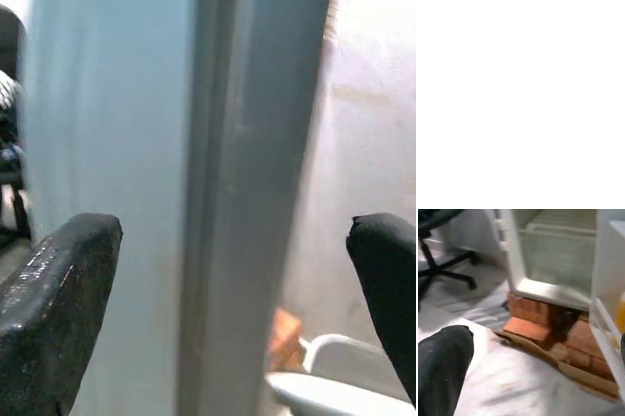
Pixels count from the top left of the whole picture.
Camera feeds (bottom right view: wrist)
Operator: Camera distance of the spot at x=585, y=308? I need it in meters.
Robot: I'd say 0.849 meters.
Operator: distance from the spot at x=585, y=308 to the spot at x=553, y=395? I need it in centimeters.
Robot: They're about 33.7 centimeters apart.
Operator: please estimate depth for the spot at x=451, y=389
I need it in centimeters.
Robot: It's about 7.7 centimeters away.
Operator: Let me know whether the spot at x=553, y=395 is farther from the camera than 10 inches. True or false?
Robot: True
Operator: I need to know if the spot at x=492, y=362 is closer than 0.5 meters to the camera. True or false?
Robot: False
